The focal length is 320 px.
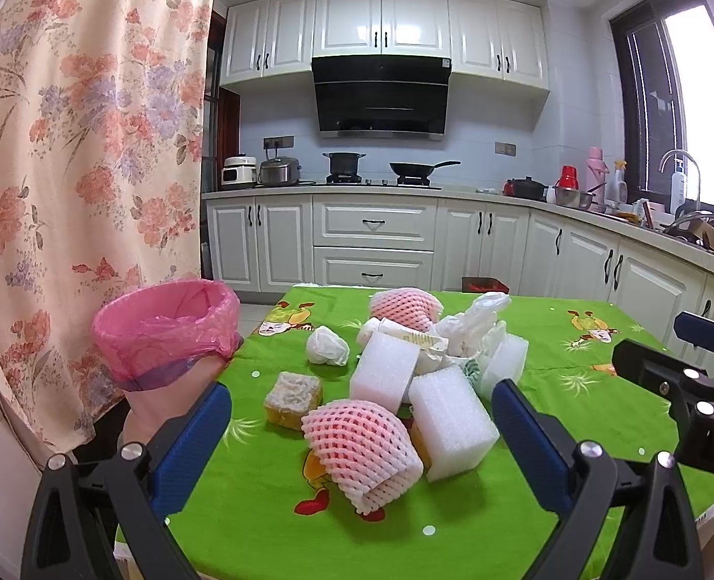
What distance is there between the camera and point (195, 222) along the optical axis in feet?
2.451

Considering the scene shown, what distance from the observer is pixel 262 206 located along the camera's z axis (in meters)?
1.894

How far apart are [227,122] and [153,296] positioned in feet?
7.381

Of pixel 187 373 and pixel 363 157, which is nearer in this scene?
pixel 187 373

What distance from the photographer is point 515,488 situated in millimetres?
219

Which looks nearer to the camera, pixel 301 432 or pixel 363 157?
pixel 301 432

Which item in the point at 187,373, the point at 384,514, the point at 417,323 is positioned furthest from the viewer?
the point at 417,323

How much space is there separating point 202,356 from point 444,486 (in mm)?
317

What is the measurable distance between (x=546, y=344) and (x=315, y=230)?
162.4cm

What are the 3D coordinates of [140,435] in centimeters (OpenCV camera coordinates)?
(-37.5, 24.9, 40.6)

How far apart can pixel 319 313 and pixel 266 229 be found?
1512mm

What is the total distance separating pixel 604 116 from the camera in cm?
137.6

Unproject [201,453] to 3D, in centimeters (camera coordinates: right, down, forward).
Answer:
(-5.1, 5.3, 8.4)

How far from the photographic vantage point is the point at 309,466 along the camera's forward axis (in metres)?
0.260

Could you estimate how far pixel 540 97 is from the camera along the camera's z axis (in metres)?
1.692

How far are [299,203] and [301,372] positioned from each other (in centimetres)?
161.6

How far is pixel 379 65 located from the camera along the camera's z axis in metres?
1.693

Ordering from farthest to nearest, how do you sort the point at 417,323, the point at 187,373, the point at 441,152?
the point at 441,152
the point at 417,323
the point at 187,373

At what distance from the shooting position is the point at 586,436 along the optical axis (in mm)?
256

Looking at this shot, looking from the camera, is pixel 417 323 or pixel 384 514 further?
pixel 417 323

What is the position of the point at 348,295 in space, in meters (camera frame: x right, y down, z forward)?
(-0.018, 0.011, 0.657)

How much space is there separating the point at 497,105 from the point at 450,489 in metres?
2.529

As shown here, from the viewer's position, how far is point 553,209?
4.398 ft
